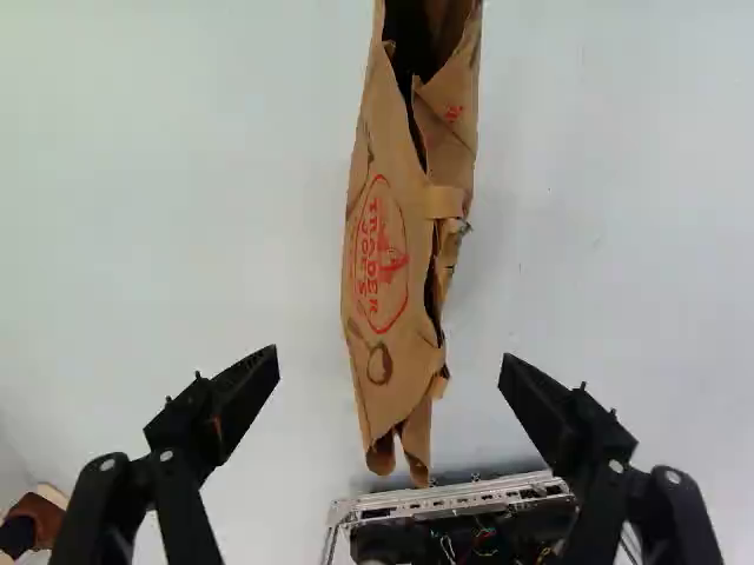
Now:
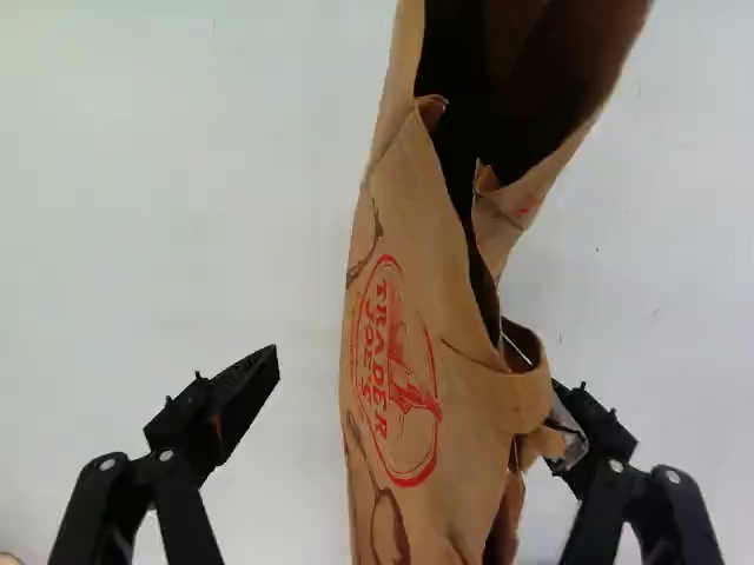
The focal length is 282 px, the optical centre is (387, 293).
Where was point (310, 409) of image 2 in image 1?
[316, 329]
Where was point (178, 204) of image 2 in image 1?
[201, 152]
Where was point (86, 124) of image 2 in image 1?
[119, 82]
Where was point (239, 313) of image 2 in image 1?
[255, 247]
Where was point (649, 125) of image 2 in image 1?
[591, 81]
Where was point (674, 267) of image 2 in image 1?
[611, 203]
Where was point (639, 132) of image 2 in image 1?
[582, 87]
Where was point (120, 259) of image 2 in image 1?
[151, 202]
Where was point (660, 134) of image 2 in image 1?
[599, 89]
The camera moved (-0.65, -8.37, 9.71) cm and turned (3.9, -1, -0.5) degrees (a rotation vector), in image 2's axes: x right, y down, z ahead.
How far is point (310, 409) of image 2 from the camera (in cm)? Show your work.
Same point in image 1: (316, 329)
Lens distortion: small
With the camera's turn undone = (316, 329) rotated by (-3.9, 1, 0.5) degrees = (320, 348)
Shift in y = 348 - 409 = -61 px
Pixels from centre = 348 - 293 = 55 px
Depth = (focal length * move down - pixels from centre * move ahead) / shift = (282 * (-8.37) - 55 * 9.71) / (-61) = (-2360.34 - 534.05) / (-61) = -2894.39 / (-61) = 47.4 cm
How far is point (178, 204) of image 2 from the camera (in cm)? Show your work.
Same point in image 1: (201, 152)
Lens distortion: small
With the camera's turn undone = (201, 152) rotated by (-3.9, 1, 0.5) degrees = (215, 175)
Shift in x = 215 - 178 = 37 px
Pixels from centre = 215 - 387 = -172 px
Depth = (focal length * move right - pixels from centre * move ahead) / shift = (282 * (-0.65) - (-172) * 9.71) / 37 = (-183.3 - (-1670.12)) / 37 = 1486.82 / 37 = 40.2 cm
